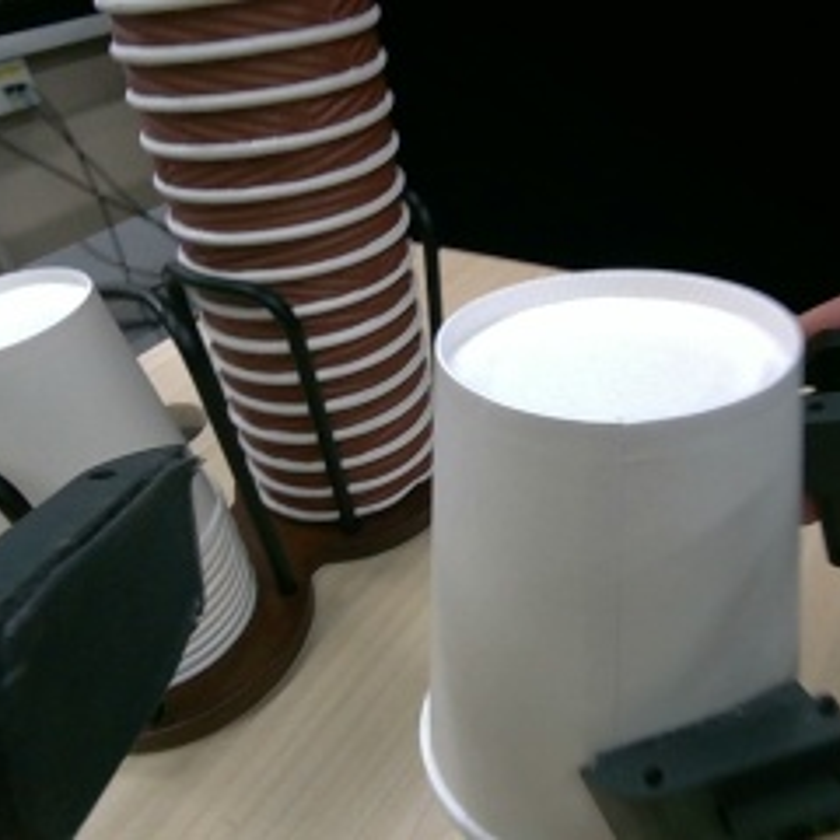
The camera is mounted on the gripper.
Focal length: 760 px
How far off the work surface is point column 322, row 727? Measured up from the work surface, point column 322, row 727 is at 0 millimetres.
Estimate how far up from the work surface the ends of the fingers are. The tool tip's height over the work surface is 161 millimetres.
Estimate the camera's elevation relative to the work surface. The lens's height over the work surface is 237 millimetres.
